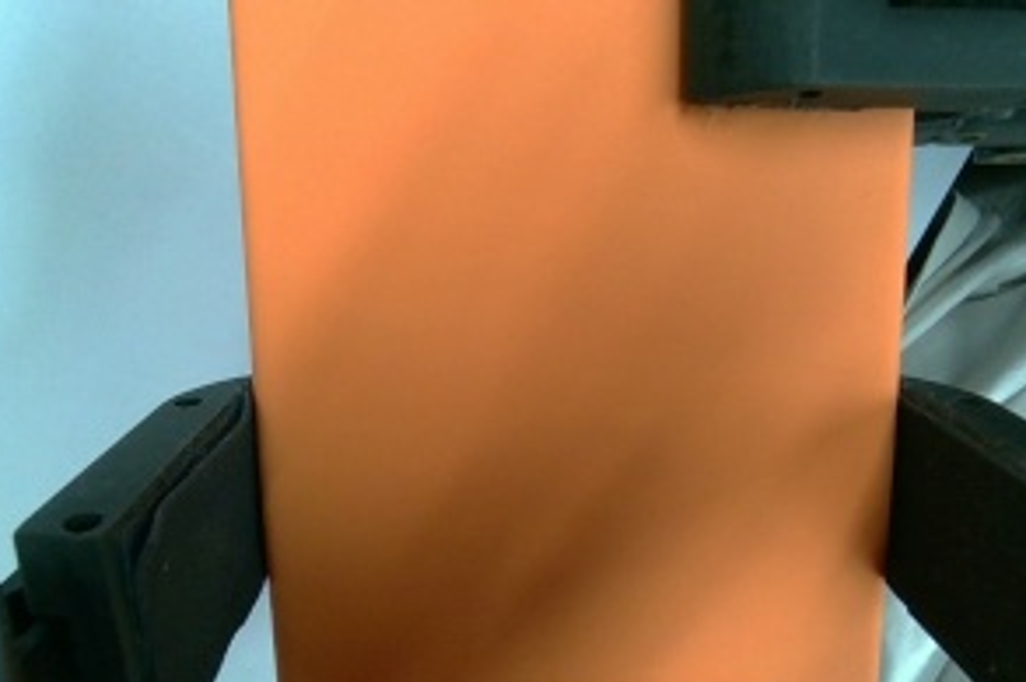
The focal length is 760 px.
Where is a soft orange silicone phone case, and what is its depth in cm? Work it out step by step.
Pixel: (576, 267)
Edge pixels: (260, 419), (891, 419)
Apparent span = 891 − 260 = 631 px
Real span ≈ 6.8 cm
Depth = focal length × real span ÷ apparent span = 760 × 6.8 ÷ 631 = 8.2 cm
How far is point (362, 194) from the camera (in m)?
0.075
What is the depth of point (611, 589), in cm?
8.4
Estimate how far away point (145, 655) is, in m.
0.065
